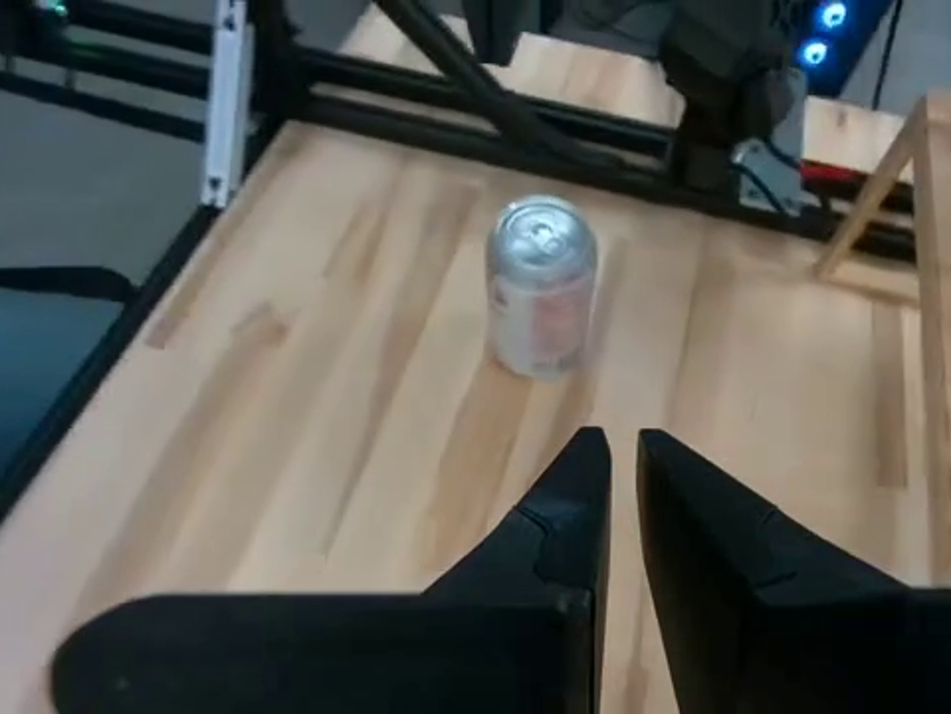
Not the length, the width: how wide is the lone silver can?
approx. 0.061 m
